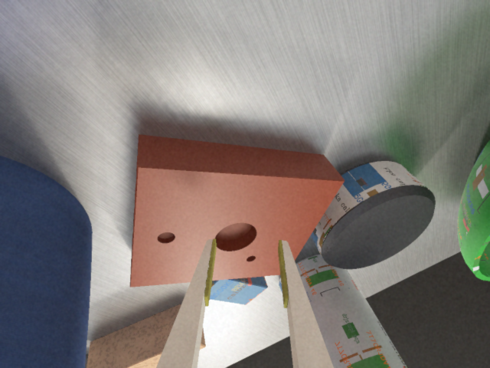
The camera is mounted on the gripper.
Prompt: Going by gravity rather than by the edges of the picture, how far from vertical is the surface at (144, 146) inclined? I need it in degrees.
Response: 0

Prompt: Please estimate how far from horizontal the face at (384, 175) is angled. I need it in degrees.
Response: 90

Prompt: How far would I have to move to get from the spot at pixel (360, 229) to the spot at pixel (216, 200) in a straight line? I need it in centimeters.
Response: 9.9

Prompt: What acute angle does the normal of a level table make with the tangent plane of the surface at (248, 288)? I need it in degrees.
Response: 89

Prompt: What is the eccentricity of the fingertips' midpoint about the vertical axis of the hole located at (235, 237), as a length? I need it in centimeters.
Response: 2.9

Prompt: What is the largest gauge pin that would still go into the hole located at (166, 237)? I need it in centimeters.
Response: 0.9

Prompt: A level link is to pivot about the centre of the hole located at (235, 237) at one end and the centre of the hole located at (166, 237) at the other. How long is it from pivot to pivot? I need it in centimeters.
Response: 4.0

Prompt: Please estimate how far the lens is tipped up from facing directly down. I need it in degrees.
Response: 44

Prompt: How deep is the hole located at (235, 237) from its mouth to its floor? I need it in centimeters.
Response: 0.9

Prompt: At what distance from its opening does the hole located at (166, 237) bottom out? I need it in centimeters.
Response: 0.3

